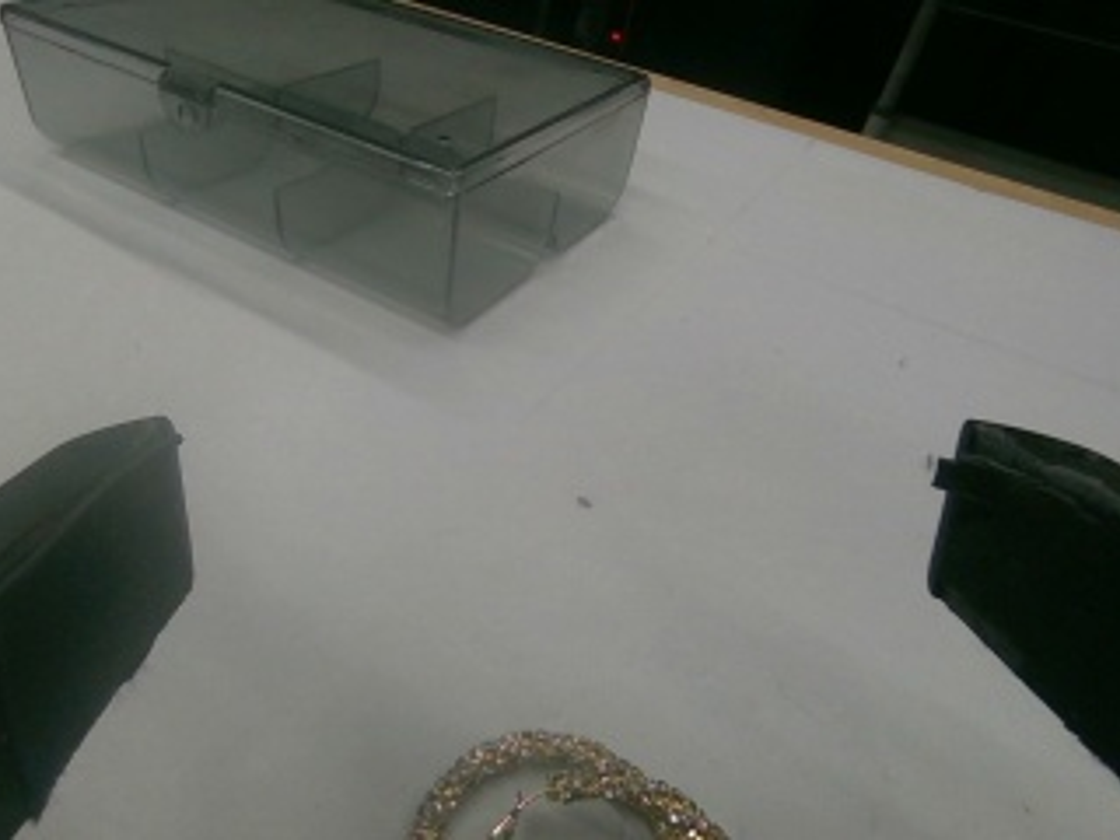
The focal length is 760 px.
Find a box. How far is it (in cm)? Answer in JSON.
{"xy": [390, 138], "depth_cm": 19.2}
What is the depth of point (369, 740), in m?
0.126
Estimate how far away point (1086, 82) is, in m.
1.356
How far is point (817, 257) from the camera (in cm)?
28.6
